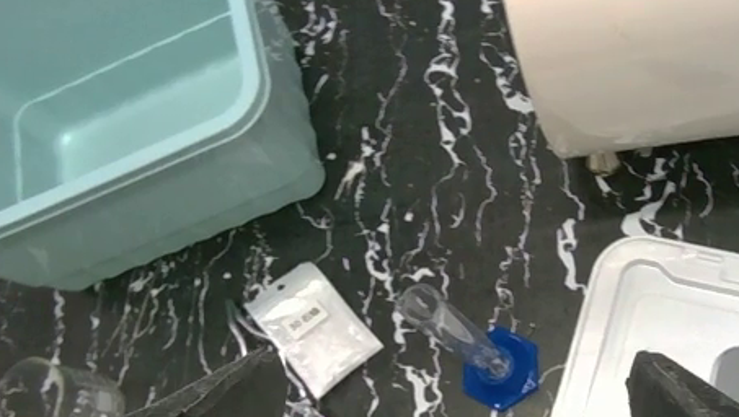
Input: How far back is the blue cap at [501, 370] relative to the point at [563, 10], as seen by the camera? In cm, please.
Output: 12.8 cm.
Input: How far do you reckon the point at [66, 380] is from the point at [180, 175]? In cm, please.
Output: 22.9 cm.
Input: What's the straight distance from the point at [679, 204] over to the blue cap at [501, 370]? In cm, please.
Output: 16.9 cm.
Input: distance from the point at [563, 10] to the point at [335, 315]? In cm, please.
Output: 28.9 cm.
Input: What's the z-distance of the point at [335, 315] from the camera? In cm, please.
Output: 52.5 cm.
